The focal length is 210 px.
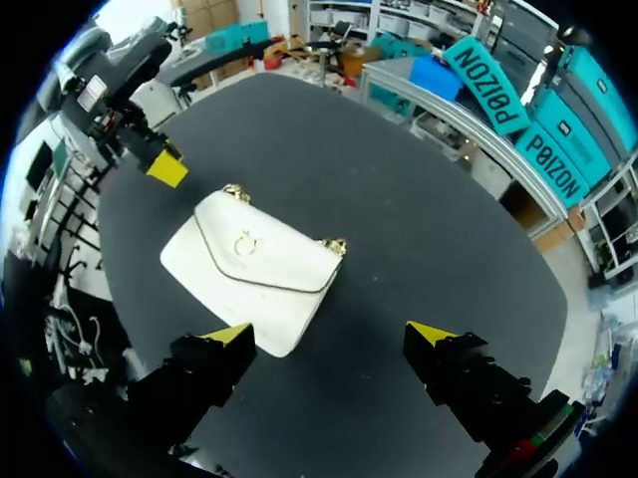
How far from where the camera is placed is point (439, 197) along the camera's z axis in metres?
0.329

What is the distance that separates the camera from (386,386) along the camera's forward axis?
0.214m

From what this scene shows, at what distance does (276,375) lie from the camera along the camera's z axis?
0.215m

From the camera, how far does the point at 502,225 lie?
318mm

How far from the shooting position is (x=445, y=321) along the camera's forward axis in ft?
0.813

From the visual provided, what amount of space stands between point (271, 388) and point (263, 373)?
0.85 inches

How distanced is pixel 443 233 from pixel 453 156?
0.918 meters

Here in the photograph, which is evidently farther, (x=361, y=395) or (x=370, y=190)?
(x=370, y=190)

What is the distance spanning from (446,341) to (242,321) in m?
0.184

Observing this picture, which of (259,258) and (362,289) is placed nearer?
(259,258)

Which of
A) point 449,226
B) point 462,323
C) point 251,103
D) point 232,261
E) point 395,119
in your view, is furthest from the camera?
point 395,119

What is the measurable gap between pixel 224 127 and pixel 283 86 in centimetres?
23.8

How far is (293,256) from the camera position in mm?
219

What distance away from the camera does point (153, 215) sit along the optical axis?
292mm

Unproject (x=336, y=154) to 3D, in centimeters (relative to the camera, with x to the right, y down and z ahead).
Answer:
(1.2, -16.5, 35.2)

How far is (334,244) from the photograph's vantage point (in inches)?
10.54

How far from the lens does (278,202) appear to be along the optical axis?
307mm

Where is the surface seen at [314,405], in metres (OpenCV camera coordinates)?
(-0.019, 0.192, 0.202)

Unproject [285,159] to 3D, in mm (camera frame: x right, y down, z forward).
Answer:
(-78, -153, 342)

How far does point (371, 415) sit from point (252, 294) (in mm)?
208

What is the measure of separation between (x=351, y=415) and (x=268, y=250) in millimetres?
224

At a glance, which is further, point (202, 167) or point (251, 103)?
point (251, 103)

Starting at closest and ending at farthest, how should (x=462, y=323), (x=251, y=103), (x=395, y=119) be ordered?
(x=462, y=323)
(x=251, y=103)
(x=395, y=119)
